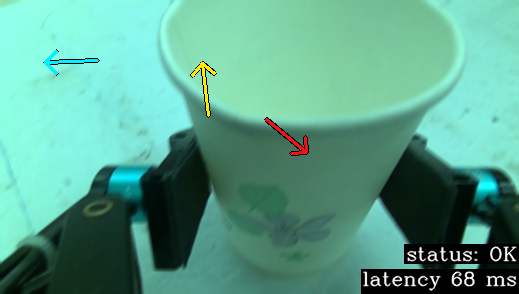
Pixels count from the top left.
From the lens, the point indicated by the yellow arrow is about 8.1 cm away.
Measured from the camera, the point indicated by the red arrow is 5.4 cm away.
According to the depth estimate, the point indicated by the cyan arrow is 20.8 cm from the camera.
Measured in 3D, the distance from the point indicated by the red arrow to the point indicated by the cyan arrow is 22.5 cm.
